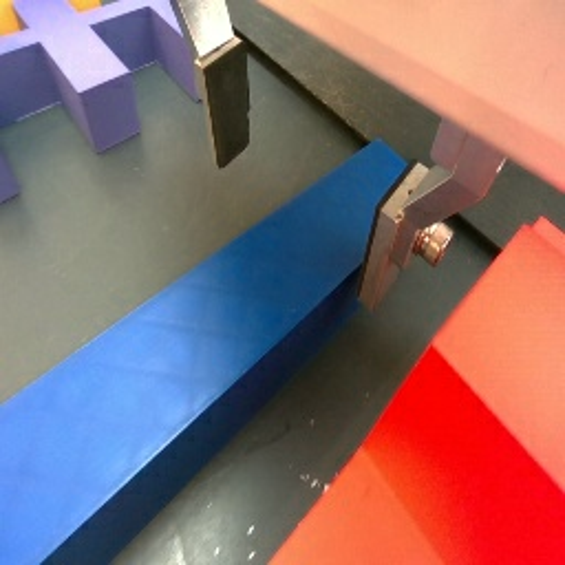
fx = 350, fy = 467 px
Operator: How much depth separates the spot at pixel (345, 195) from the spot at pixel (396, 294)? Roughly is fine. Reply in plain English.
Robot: The additional distance from the camera to the spot at pixel (396, 294), beyond the spot at pixel (345, 195), is 24 mm.
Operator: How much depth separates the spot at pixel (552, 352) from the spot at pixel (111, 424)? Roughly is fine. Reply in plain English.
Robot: The additional distance from the camera to the spot at pixel (111, 424), beyond the spot at pixel (552, 352), is 52 mm.
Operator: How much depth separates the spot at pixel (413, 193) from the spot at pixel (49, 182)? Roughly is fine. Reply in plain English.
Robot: The additional distance from the camera to the spot at pixel (49, 182), beyond the spot at pixel (413, 193), is 94 mm.
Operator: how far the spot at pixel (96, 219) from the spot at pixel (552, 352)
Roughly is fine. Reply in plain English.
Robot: distance from the spot at pixel (96, 219) to the spot at pixel (552, 352) is roughly 194 mm
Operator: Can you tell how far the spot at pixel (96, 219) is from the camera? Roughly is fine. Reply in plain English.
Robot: The photo places the spot at pixel (96, 219) at a depth of 183 mm.
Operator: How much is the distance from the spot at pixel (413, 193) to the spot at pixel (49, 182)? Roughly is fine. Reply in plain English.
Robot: The direct distance between the spot at pixel (413, 193) and the spot at pixel (49, 182) works out to 193 mm.
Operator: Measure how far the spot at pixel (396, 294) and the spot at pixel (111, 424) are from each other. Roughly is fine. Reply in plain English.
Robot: The real-world distance between the spot at pixel (396, 294) and the spot at pixel (111, 424) is approximately 139 mm.
